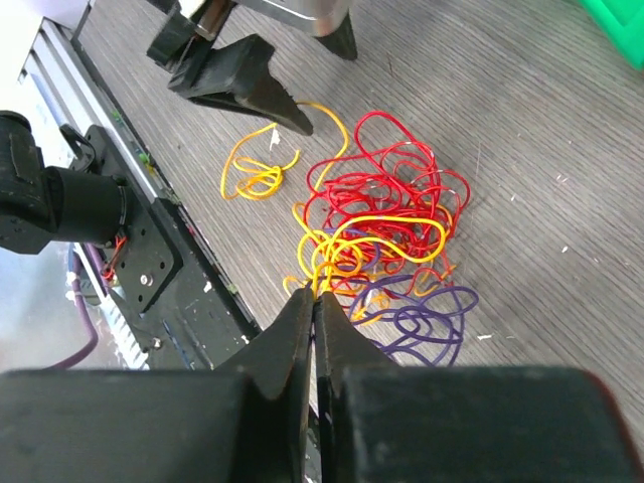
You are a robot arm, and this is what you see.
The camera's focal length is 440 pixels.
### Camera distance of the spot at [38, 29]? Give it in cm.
53.9 cm

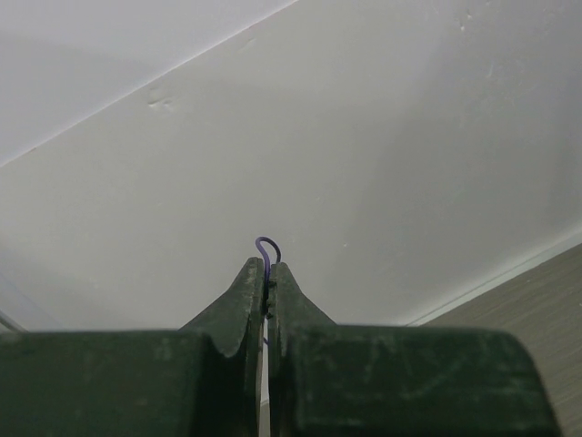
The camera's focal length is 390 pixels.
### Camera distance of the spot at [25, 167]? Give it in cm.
44.8 cm

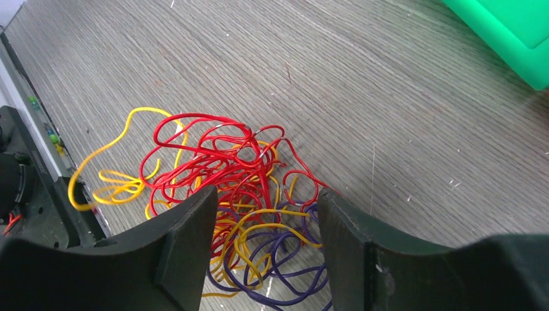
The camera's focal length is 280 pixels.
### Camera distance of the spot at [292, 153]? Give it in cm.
18.0 cm

